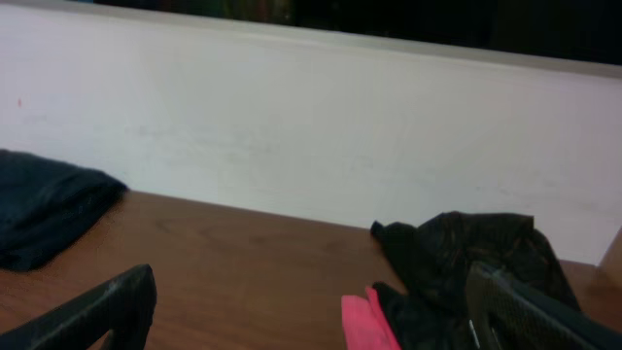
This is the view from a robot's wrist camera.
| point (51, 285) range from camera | 436 mm |
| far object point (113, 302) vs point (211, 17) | point (211, 17) |
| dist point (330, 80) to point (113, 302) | 543 mm |
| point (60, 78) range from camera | 634 mm |
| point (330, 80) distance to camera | 573 mm |
